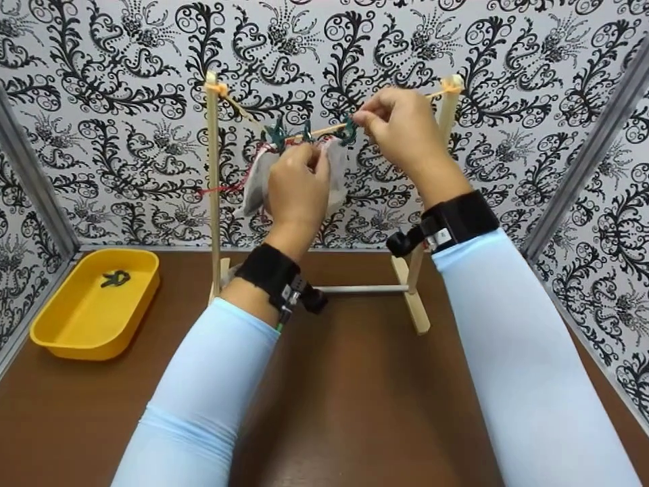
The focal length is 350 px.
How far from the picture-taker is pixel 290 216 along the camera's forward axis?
1.524 ft

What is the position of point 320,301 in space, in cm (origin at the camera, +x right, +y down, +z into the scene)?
(-0.6, 7.8, 47.6)

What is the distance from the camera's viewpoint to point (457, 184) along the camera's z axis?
42.6 centimetres

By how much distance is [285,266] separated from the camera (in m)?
0.430

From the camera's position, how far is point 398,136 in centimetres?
44.7

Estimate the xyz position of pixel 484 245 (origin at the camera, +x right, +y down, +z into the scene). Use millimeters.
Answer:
(174, 2, 394)

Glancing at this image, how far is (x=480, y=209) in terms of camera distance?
41.5 cm

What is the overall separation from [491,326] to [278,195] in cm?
29.9

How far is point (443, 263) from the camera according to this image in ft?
1.361

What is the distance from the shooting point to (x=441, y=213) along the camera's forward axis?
1.359ft

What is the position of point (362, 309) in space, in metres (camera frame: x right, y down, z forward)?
(0.081, 0.141, 0.758)

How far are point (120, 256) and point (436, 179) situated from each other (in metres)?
0.705

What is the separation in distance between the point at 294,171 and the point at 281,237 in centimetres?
8.6

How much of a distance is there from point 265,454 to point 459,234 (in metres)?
0.439

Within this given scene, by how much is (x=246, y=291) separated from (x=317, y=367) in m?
0.304

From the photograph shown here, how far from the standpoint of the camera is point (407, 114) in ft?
1.464

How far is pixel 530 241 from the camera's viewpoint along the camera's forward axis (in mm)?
961

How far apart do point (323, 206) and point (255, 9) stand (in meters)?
0.339
